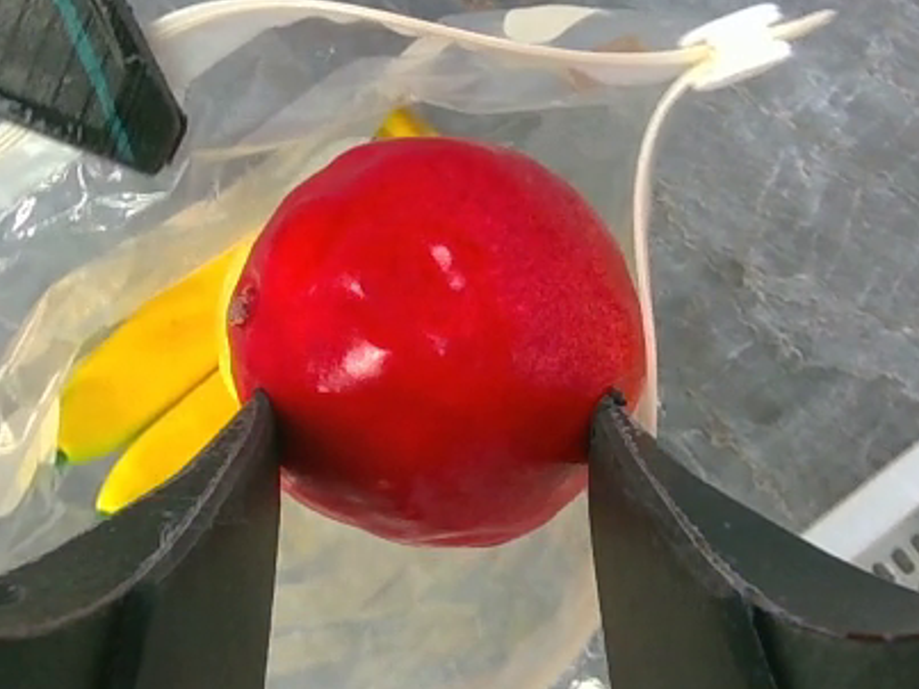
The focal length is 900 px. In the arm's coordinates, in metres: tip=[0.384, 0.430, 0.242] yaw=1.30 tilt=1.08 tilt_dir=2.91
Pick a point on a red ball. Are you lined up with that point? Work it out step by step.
Red ball: at (438, 318)
Going straight down, the gripper lands at: (440, 427)
Offset right in the picture ≈ 0.001 m
Offset up in the picture ≈ 0.015 m
Picture right, in the arm's axes = (cos(yaw), sin(yaw)) = (cos(1.30), sin(1.30)) = (0.267, 0.964)
Picture up, in the arm's axes = (-sin(yaw), cos(yaw)) = (-0.964, 0.267)
Move = offset right · picture right + offset up · picture up = 0.001 · (0.267, 0.964) + 0.015 · (-0.964, 0.267) = (-0.014, 0.005) m
Target = tip + move = (0.384, 0.430) + (-0.014, 0.005) = (0.370, 0.435) m
Length of the move = √((-0.014)² + 0.005²) = 0.015 m
Lined up (within 0.02 m)? 0.015 < 0.02, so yes
